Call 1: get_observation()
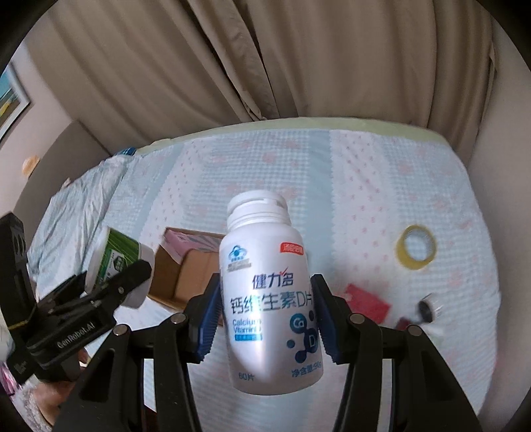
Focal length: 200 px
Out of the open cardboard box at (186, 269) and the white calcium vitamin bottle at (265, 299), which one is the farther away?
The open cardboard box.

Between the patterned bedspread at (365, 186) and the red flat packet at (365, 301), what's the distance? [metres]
0.269 meters.

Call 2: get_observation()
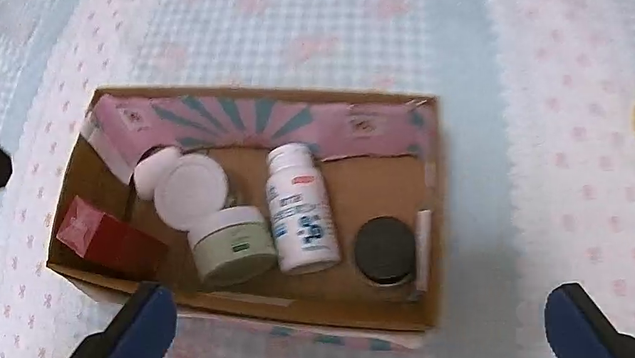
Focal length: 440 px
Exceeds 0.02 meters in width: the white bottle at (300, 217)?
Yes.

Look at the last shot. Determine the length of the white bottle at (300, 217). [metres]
0.101 meters.

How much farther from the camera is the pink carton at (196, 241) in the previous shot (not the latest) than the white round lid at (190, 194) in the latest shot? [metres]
0.091 meters.

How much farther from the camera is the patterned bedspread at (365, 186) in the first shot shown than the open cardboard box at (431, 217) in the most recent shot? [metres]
0.163 meters.

